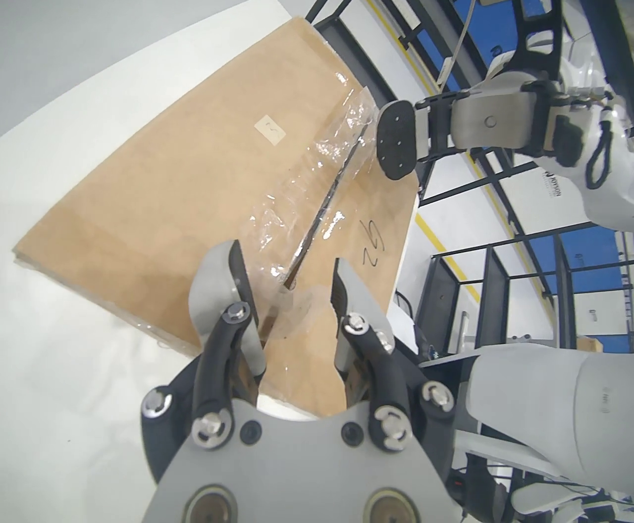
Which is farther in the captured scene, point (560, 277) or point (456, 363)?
point (560, 277)

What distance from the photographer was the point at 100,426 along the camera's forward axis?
21.3 cm

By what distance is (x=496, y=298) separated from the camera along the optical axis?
139.5cm

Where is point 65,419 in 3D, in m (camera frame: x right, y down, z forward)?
(-0.221, 0.143, 0.199)

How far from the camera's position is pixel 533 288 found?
9.983ft

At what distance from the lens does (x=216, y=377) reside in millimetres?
68

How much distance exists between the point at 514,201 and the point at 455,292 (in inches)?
75.64

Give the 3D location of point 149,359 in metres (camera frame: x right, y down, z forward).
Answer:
(-0.164, 0.100, 0.247)

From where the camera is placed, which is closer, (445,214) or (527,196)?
(445,214)

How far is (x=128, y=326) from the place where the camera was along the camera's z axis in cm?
24.1

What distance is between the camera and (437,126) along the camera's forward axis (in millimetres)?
187

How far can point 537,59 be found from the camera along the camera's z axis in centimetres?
17.2

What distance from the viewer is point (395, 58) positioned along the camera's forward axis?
2064 millimetres

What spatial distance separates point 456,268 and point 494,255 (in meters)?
0.549

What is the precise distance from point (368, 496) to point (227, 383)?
0.043 m

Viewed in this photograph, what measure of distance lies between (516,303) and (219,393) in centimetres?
368.3

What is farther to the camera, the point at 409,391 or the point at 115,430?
the point at 115,430

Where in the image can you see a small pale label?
(270, 130)
